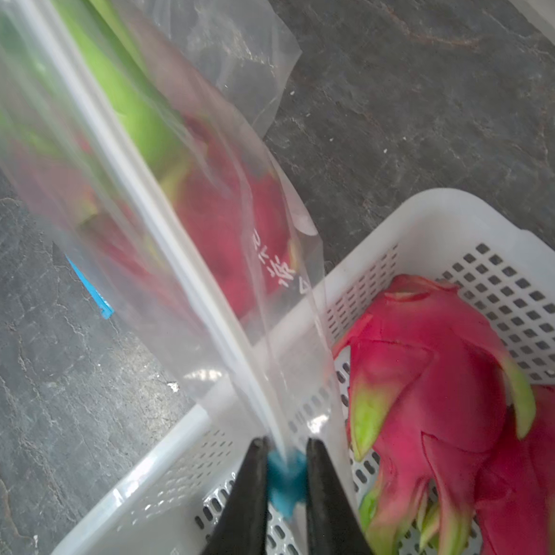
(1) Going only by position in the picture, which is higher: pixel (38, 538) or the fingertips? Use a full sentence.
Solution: The fingertips are higher in the picture.
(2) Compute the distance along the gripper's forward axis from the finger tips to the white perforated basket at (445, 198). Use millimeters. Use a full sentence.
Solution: In the pointing direction, the distance still to close between the jaws and the white perforated basket at (445, 198) is 139 millimeters.
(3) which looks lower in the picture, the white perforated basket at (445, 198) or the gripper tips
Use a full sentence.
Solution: In the picture, the gripper tips appear lower than the white perforated basket at (445, 198).
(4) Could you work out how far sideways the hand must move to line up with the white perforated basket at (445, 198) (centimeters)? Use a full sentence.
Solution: Laterally, the white perforated basket at (445, 198) lies away from the gripper tips by 9.6 centimeters right.
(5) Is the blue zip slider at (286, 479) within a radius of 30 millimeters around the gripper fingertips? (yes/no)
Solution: Yes.
